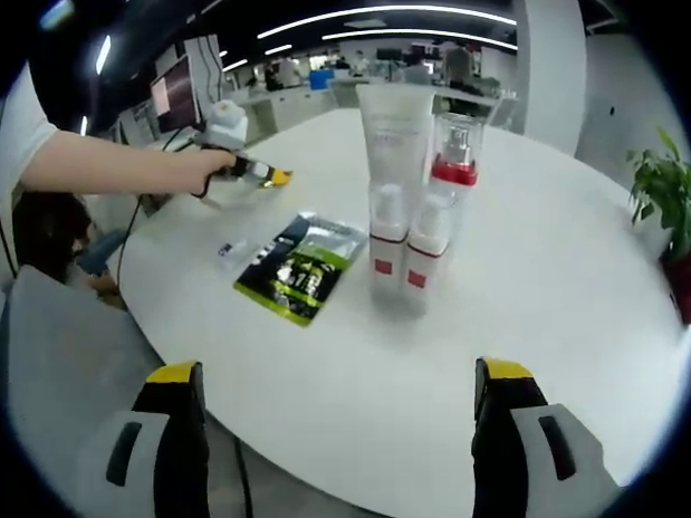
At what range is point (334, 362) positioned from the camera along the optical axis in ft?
0.636

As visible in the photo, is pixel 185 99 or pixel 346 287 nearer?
pixel 346 287

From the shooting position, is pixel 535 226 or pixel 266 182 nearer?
pixel 535 226

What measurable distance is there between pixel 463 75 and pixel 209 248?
413.0 cm

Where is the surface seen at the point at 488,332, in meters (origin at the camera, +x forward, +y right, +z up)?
(0.194, 0.140, -0.071)

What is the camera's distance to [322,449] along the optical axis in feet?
0.455

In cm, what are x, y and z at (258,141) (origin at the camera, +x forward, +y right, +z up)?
(315.3, -133.1, 182.1)

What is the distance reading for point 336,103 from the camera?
1776 mm

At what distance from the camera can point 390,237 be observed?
17.3 centimetres

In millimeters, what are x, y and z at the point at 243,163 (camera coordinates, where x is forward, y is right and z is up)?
(325, -158, 150)

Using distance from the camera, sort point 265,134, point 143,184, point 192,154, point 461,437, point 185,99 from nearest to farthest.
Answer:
point 461,437 → point 143,184 → point 192,154 → point 185,99 → point 265,134

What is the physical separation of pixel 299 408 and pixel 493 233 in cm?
32.2

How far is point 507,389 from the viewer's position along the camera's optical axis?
6.6cm

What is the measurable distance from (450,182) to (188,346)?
30.2 cm

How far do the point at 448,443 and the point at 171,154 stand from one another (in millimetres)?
435

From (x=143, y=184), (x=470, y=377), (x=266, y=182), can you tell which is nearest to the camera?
(x=470, y=377)

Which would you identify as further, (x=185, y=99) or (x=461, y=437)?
(x=185, y=99)

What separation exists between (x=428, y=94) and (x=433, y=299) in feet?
0.623

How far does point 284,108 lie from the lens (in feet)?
7.961

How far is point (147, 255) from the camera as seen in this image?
33.8 cm

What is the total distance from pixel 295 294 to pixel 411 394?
0.155 m

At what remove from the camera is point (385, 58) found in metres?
3.710

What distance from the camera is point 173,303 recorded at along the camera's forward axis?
0.253 meters
